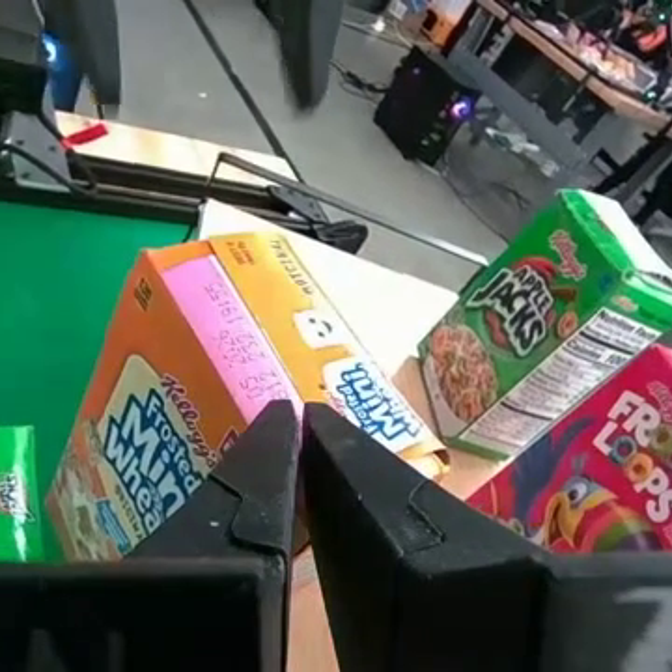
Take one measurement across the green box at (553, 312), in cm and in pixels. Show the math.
Actual size ≈ 12.8 cm
Edge pixels: (433, 413), (642, 238)
Apparent size = √((642 − 433)² + (413 − 238)²) = 273 px
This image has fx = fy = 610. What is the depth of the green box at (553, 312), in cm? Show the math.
Depth = focal length × actual size / apparent size = 610 × 12.8 / 273 = 28.6 cm
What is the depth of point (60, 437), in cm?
39.8
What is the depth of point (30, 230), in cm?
52.5
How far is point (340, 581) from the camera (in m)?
0.079
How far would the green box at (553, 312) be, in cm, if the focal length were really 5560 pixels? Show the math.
Depth = focal length × actual size / apparent size = 5560 × 12.8 / 273 = 260.7 cm
